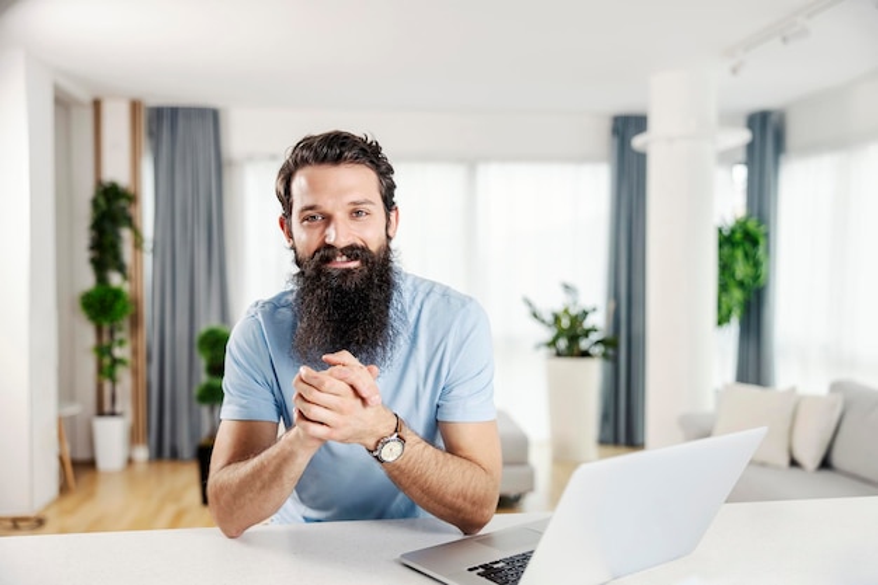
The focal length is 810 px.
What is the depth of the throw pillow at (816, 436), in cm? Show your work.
Edges: (831, 392), (806, 469)
Actual size ≈ 37.3 cm
Size in pixels = √((831 - 806)² + (469 - 392)²) = 81 px
Depth = focal length × actual size / size in pixels = 810 × 37.3 / 81 = 373.0 cm
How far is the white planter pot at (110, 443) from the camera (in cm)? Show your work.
Edges: (108, 415), (112, 471)
Actual size ≈ 37.8 cm
Size in pixels = √((112 - 108)² + (471 - 415)²) = 56 px
Depth = focal length × actual size / size in pixels = 810 × 37.8 / 56 = 546.7 cm
